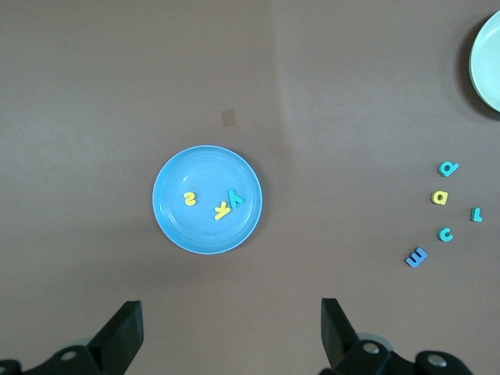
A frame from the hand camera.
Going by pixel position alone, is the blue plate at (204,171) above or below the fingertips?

The blue plate at (204,171) appears above the fingertips in the photo.

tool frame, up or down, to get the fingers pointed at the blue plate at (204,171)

Move the gripper up.

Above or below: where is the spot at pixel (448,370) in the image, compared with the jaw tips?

The spot at pixel (448,370) appears below the jaw tips in the image.

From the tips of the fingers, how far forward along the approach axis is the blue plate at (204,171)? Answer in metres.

That'd be 0.401 m.

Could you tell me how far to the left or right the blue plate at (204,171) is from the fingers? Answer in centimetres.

That's 7.9 cm left.

